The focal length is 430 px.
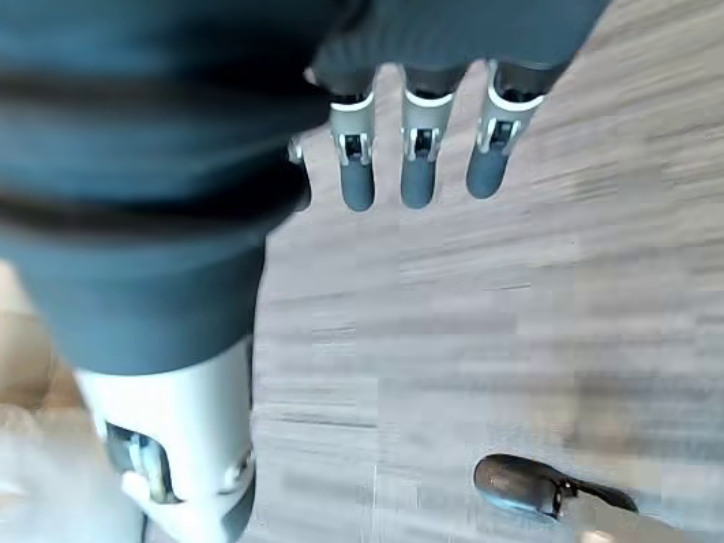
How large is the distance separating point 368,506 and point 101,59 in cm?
76.6

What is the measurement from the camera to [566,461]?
57.6cm

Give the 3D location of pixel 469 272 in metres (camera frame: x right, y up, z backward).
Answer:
(0.172, -0.002, -0.703)

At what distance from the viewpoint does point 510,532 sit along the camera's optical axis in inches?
23.15

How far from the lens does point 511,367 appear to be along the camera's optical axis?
0.636 metres

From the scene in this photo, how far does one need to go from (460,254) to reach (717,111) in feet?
1.217

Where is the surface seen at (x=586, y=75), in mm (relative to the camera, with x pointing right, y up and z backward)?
(342, 298, -695)

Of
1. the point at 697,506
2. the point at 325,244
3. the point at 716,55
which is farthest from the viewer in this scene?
the point at 325,244

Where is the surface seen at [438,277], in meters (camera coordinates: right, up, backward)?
(0.127, -0.011, -0.729)

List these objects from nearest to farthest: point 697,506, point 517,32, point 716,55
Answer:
1. point 517,32
2. point 697,506
3. point 716,55

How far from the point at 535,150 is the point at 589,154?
0.254 feet

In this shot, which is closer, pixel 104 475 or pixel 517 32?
pixel 517 32

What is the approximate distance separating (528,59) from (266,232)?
0.050m

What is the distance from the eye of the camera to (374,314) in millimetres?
775

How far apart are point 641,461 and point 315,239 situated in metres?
0.646

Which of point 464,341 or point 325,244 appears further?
point 325,244

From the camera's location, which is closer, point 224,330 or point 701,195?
point 224,330

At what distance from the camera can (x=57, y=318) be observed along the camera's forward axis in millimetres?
58

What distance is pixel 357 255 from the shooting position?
2.731ft

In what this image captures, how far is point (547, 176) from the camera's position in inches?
26.85

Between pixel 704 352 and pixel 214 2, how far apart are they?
659mm

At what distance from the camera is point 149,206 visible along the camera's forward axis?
5.0 centimetres

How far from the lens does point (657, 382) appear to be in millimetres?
550
